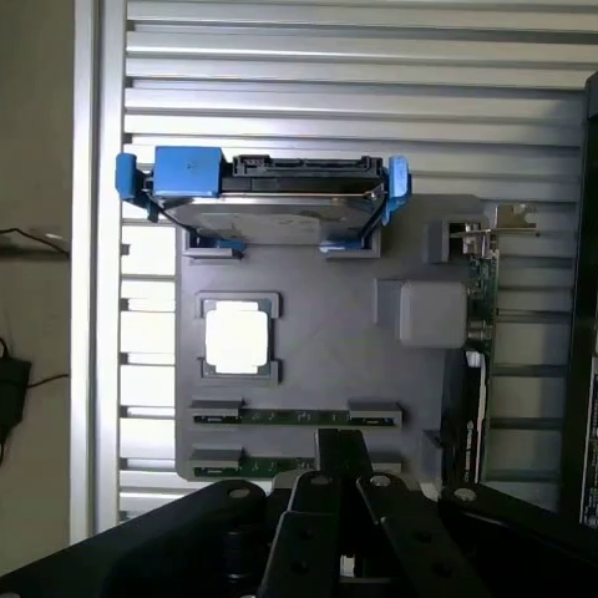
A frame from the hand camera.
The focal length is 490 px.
<question>Depth comparison between the hard drive at (x=272, y=213) and the square chip at (x=241, y=340): which is farther? Reply in plain English.</question>
<answer>the square chip</answer>
<question>Of the two, the gray tray at (x=315, y=280) and the green card at (x=482, y=290), which one is farther back? Reply in plain English.</question>
<answer>The gray tray.</answer>
<question>What depth would a depth sensor at the camera report for the ram at (x=258, y=467)? Round it. Reply in plain English.</question>
<answer>Looks like 35cm.</answer>
<question>Can you tell how far the blue bracket at (x=186, y=172) is from the camera? Round it. Reply in plain English.</question>
<answer>I'd say 19cm.</answer>
